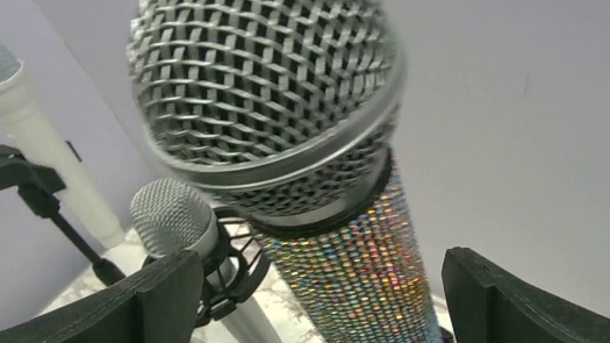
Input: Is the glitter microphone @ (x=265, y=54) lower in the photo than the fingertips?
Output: nope
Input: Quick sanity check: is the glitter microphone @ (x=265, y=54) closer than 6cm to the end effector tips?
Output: nope
